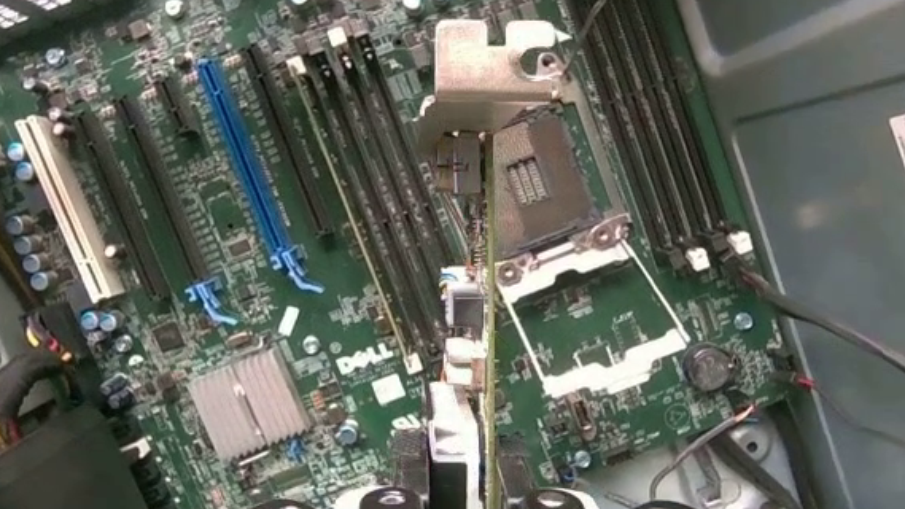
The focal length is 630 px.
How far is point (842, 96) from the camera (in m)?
0.209
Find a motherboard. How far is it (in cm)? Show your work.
Position in the image: (218, 185)
Edges: (84, 332), (699, 84)
Span in the image = √((699 - 84)² + (332 - 84)²) = 663 px
True span ≈ 30.5 cm
Distance = focal length × true span / span in the image = 630 × 30.5 / 663 = 29.0 cm
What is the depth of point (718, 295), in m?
0.296
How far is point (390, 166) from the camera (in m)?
0.283
